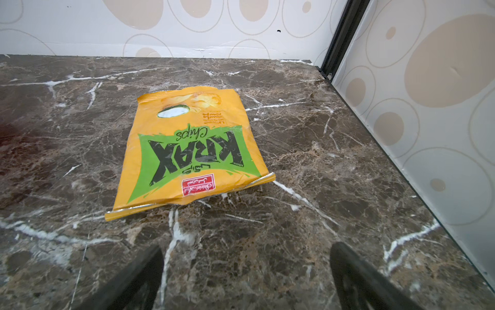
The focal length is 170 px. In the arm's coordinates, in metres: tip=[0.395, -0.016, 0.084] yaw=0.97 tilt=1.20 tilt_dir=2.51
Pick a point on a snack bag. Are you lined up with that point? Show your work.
Snack bag: at (187, 150)
Going straight down, the gripper lands at: (241, 277)
Offset right in the image ≈ -0.067 m
Offset up in the image ≈ 0.110 m
Image right, in the arm's axes = (cos(yaw), sin(yaw)) = (cos(0.97), sin(0.97)) = (0.565, 0.825)
Image up, in the arm's axes = (-sin(yaw), cos(yaw)) = (-0.825, 0.565)
Move = offset right · image right + offset up · image up = -0.067 · (0.565, 0.825) + 0.110 · (-0.825, 0.565) = (-0.129, 0.007) m
Goal = tip + move = (0.395, -0.016) + (-0.129, 0.007) = (0.266, -0.009) m
Length of the move = √((-0.129)² + 0.007²) = 0.129 m
Lined up (within 0.02 m)? 0.129 ≥ 0.02, so no
